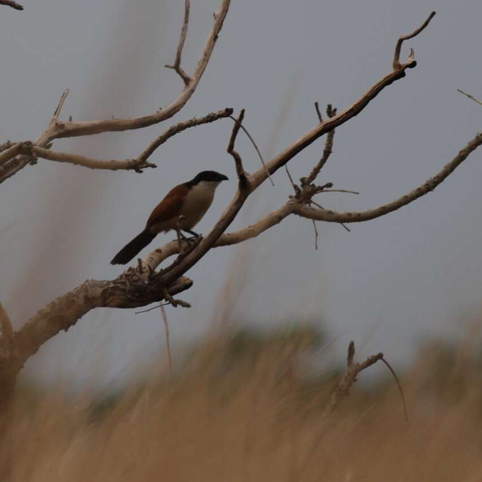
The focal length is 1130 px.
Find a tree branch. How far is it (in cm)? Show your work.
Location: (274, 167)
Endpoints: (154, 285), (432, 16)
Size in the image = √((432 - 154)² + (285 - 16)²) = 387 px
Physical size ≈ 84.8 cm
Depth = focal length × physical size / size in the image = 1130 × 84.8 / 387 = 247.6 cm
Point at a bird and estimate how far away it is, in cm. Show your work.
Location: (175, 213)
Endpoints: (111, 263), (224, 175)
Size in the image = √((224 - 111)² + (263 - 175)²) = 143 px
Physical size ≈ 43.0 cm
Depth = focal length × physical size / size in the image = 1130 × 43.0 / 143 = 339.8 cm
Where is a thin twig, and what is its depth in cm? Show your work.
Location: (134, 161)
Endpoints: (34, 154), (232, 113)
Size in the image = √((232 - 34)² + (154 - 113)²) = 202 px
Physical size ≈ 45.9 cm
Depth = focal length × physical size / size in the image = 1130 × 45.9 / 202 = 256.8 cm
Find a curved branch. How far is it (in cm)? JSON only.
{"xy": [342, 216], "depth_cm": 290.9}
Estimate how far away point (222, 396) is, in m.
1.914
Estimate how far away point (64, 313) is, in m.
2.602
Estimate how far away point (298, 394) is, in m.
1.936
